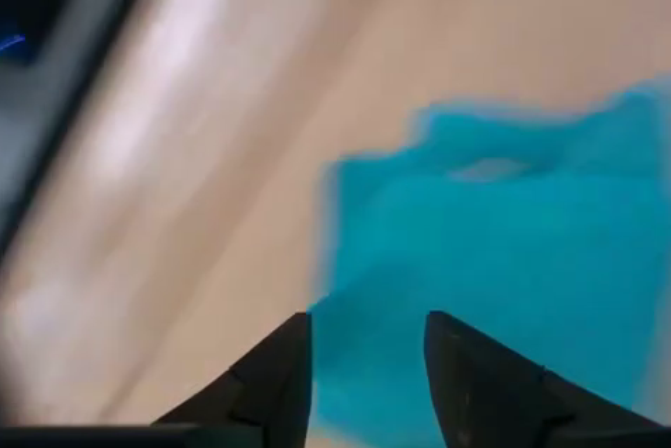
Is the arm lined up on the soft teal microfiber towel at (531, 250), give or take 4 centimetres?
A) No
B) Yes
A) No
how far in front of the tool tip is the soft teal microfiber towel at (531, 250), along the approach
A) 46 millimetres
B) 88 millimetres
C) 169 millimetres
B) 88 millimetres
